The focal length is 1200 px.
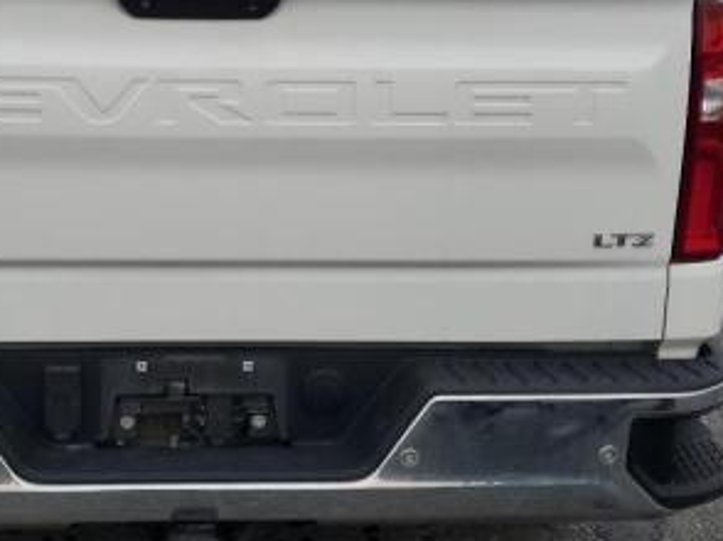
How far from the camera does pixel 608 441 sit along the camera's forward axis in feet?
8.63

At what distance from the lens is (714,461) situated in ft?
9.34

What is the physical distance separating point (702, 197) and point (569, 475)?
66cm

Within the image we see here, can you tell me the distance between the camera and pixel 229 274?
2.51m

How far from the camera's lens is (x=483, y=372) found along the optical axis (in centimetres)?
260

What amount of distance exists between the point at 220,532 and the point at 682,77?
137 centimetres

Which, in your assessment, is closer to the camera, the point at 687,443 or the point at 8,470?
the point at 8,470

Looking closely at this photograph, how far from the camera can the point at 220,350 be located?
2566 mm

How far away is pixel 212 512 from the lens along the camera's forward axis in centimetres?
250

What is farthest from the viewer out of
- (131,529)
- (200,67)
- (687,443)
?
(131,529)

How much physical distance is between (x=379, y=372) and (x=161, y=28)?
89 cm

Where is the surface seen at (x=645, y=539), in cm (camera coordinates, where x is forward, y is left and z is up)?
(382, -85, -81)

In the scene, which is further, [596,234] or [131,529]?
[131,529]

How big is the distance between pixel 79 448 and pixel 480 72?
1.16m

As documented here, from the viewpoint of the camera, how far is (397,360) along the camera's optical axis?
2.65m

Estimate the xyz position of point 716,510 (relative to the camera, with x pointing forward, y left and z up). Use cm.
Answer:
(405, -112, -76)

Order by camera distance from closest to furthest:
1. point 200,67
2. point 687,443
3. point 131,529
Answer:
point 200,67 → point 687,443 → point 131,529

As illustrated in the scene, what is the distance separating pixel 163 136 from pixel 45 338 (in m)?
0.50

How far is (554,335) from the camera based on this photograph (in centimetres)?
267

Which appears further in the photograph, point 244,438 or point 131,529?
point 131,529

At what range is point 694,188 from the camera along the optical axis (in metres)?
2.65

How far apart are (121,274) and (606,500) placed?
1.14 m

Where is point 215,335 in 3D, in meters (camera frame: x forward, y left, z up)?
(2.54, 0.31, -0.14)
